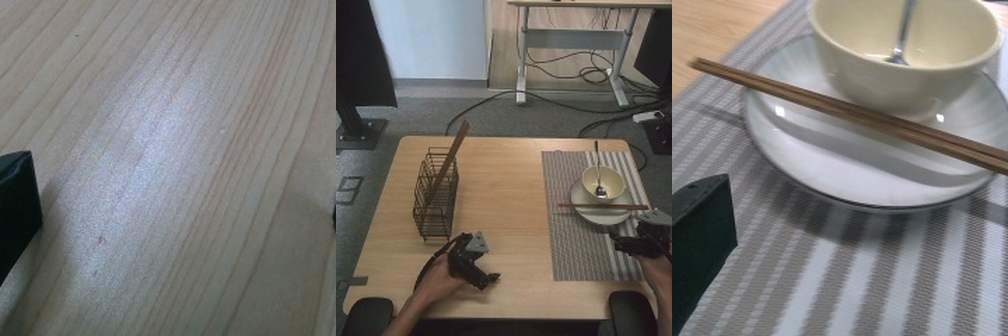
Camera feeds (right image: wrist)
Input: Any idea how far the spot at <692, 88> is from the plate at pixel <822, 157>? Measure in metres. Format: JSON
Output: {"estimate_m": 0.129}
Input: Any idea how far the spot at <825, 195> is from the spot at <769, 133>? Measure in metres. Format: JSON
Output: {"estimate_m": 0.070}
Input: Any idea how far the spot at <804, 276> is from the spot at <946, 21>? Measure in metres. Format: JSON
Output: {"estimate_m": 0.203}
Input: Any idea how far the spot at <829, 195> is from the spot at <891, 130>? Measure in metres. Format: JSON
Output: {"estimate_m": 0.059}
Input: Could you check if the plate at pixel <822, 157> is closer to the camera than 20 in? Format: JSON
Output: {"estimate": true}
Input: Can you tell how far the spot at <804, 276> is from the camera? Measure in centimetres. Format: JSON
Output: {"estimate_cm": 15.8}
